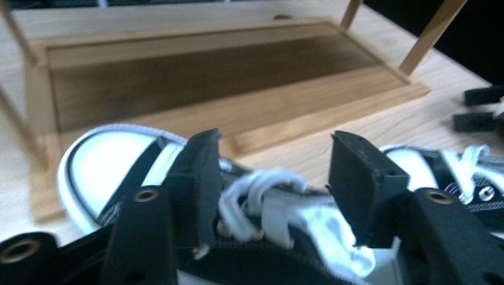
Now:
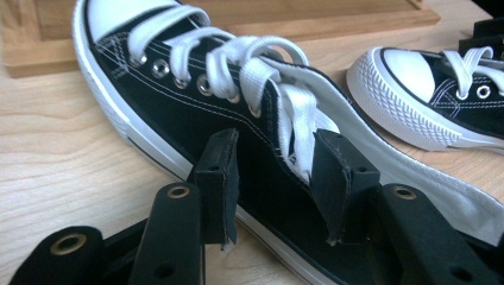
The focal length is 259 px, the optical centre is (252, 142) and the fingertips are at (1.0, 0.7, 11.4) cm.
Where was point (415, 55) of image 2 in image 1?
[414, 155]
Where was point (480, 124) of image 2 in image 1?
[490, 223]
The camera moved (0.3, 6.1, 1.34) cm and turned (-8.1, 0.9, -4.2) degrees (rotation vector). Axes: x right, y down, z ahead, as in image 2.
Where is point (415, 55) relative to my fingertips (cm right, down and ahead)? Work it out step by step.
Same point in image 1: (414, 155)
Lens distortion: small
Without the rotation = (414, 155) rotated by (8.1, -0.9, 4.2) degrees = (408, 130)
Shift in y = 130 - 55 = 75 px
Pixels from centre = 130 - 142 = -12 px
Depth = (focal length * move down - pixels from centre * move ahead) / shift = (259 * 6.1 - (-12) * 1.34) / 75 = (1579.9 - (-16.08)) / 75 = 1595.98 / 75 = 21.3 cm
Right of the camera ≈ 13.6 cm
Down from the camera ≈ -7.3 cm
Offset = (right, down, depth) - fingertips = (13.6, -7.3, 21.3) - (1.0, 0.7, 11.4) = (12.6, -8.0, 9.9) cm
Between the fingers? no
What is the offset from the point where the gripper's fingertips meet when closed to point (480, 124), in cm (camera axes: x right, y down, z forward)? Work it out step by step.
Same point in image 1: (490, 223)
Lens distortion: small
Without the rotation = (490, 223) rotated by (8.1, -0.9, 4.2) degrees = (469, 199)
Shift in y = 199 - 124 = 75 px
Pixels from centre = 199 - 142 = 57 px
Depth = (focal length * move down - pixels from centre * move ahead) / shift = (259 * 6.1 - 57 * 1.34) / 75 = (1579.9 - 76.38) / 75 = 1503.52 / 75 = 20.0 cm
Right of the camera ≈ 17.9 cm
Down from the camera ≈ -1.5 cm
Offset = (right, down, depth) - fingertips = (17.9, -1.5, 20.0) - (1.0, 0.7, 11.4) = (16.9, -2.2, 8.6) cm
Between the fingers? no
